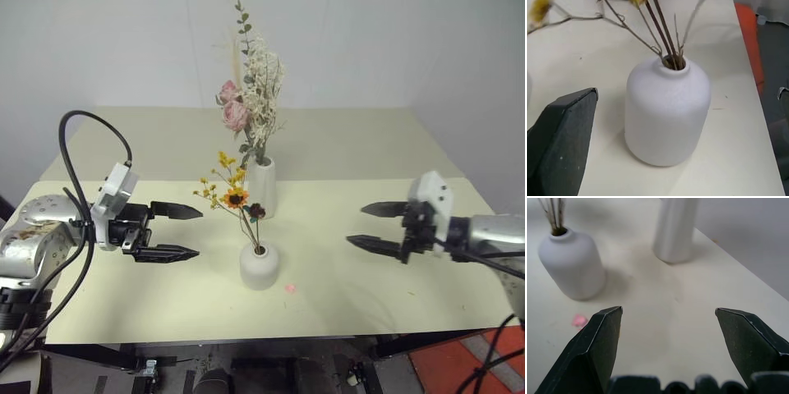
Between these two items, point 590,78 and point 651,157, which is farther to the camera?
point 590,78

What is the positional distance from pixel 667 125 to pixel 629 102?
1.36 inches

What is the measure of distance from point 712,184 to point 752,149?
0.061 m

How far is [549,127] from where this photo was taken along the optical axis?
0.071m

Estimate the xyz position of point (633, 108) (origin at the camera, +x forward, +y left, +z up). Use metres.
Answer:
(0.214, 0.019, -0.008)

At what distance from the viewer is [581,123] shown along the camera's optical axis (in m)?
0.086

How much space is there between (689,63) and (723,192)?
0.120m

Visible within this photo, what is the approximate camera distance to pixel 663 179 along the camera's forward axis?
9.83 inches

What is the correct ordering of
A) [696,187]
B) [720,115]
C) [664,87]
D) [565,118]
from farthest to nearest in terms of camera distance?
[720,115], [696,187], [664,87], [565,118]

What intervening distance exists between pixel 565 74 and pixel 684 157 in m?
0.174

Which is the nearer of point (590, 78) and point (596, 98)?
point (596, 98)

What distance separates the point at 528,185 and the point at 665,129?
0.520 feet

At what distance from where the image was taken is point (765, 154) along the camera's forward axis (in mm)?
277

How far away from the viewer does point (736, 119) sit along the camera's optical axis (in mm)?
305

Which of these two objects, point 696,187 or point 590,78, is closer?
point 696,187

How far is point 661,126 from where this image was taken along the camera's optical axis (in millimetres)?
213

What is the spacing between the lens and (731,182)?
254 millimetres

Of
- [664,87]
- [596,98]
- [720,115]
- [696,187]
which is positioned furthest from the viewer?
[720,115]

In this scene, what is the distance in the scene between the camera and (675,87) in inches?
8.14

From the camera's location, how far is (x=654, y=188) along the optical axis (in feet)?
0.799

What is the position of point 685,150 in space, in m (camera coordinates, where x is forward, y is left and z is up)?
(0.245, -0.024, -0.046)

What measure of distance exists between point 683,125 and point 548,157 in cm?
16.0

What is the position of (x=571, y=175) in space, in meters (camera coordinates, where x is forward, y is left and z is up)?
(0.078, 0.024, -0.022)
